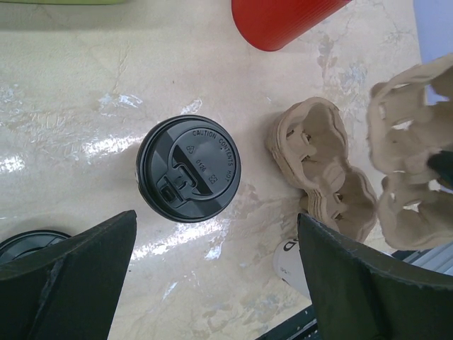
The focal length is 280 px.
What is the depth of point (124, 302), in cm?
30.5
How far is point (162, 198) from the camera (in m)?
0.206
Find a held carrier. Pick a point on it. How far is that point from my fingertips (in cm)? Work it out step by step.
Where the fingertips would meet: at (215, 218), depth ≈ 14.8 cm
Held carrier: at (414, 170), depth ≈ 26.0 cm
Forward = object depth - fingertip depth = 26.0 - 14.8 = 11.2 cm
Right of the fingertips ≈ 18.3 cm
Down from the fingertips ≈ -2.6 cm
Total distance = sqrt(forward^2 + right^2 + down^2) = sqrt(11.2^2 + 18.3^2 + (-2.6)^2) = 21.6 cm
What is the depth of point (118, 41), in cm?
30.6
